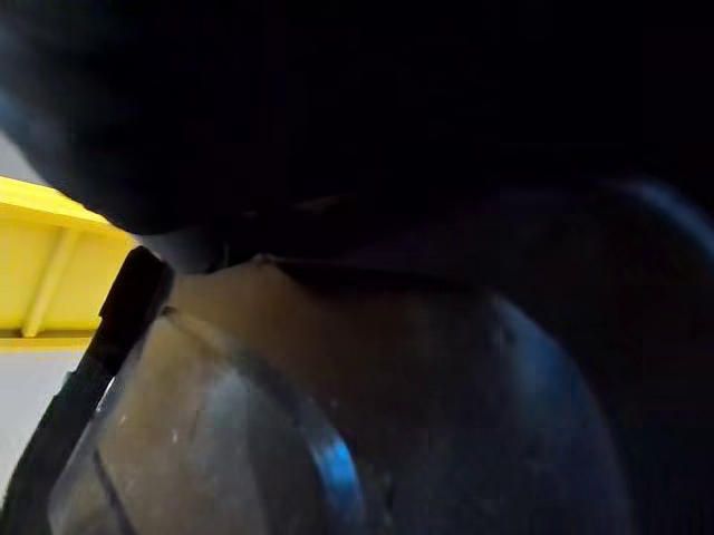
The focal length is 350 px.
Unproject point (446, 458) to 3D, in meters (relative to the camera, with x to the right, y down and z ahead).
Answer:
(0.027, 0.045, 0.090)

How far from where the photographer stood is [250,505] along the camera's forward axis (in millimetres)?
113

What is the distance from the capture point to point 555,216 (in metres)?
0.086

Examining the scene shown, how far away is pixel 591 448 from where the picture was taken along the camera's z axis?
0.075 metres

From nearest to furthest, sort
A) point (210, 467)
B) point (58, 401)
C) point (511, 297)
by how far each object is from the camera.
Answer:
point (511, 297), point (210, 467), point (58, 401)

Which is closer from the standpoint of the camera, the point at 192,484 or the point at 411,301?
the point at 411,301

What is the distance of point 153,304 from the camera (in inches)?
6.73

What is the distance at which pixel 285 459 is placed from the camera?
0.381 ft

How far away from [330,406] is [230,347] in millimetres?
49

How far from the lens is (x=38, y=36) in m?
0.074

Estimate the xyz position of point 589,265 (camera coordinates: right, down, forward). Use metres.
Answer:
(0.060, -0.004, 0.085)

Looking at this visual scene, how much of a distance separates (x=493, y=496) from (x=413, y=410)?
2.8 centimetres

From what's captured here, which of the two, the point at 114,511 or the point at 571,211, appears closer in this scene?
the point at 571,211

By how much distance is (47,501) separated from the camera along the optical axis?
135 millimetres

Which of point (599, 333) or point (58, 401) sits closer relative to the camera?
point (599, 333)

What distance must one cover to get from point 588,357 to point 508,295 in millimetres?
23

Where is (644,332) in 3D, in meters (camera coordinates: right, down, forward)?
(0.066, 0.011, 0.076)

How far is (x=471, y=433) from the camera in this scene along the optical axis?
0.091 meters

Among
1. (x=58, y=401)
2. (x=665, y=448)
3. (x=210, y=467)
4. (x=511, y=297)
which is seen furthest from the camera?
(x=58, y=401)

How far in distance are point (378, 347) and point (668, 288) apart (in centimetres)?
7.0

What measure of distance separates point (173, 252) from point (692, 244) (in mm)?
139

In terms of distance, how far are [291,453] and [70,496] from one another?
95mm

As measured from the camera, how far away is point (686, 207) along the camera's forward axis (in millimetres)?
74
